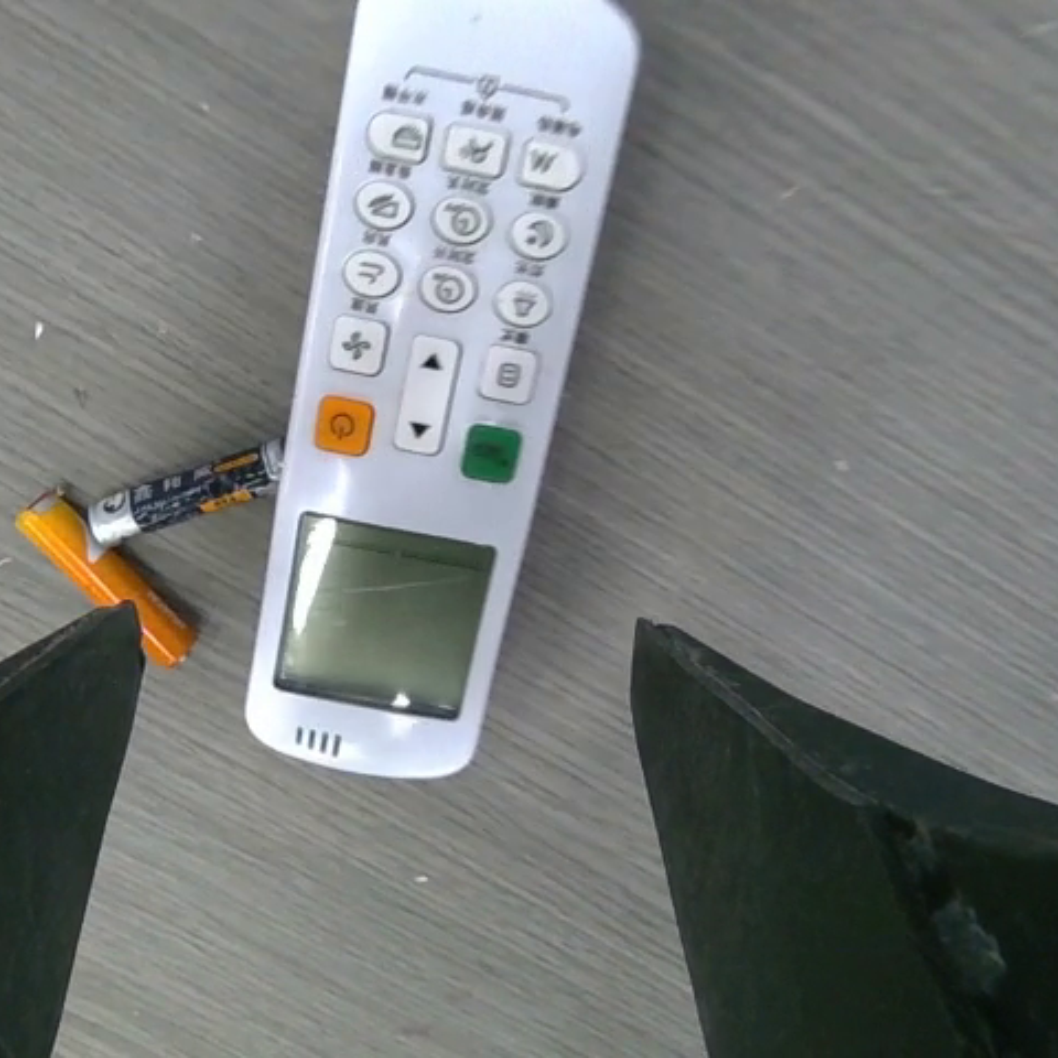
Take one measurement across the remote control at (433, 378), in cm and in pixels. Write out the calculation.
Physical size ≈ 4.5 cm
Edge pixels: (302, 356), (558, 400)
Size in pixels = √((558 − 302)² + (400 − 356)²) = 260 px
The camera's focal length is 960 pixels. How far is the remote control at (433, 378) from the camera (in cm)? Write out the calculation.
Distance from the camera = focal length × physical size / size in pixels = 960 × 4.5 / 260 = 16.6 cm
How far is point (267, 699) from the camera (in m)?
0.184
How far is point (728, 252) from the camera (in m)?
0.177
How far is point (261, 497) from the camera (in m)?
0.193
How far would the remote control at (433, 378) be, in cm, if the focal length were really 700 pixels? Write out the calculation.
Distance from the camera = focal length × physical size / size in pixels = 700 × 4.5 / 260 = 12.1 cm
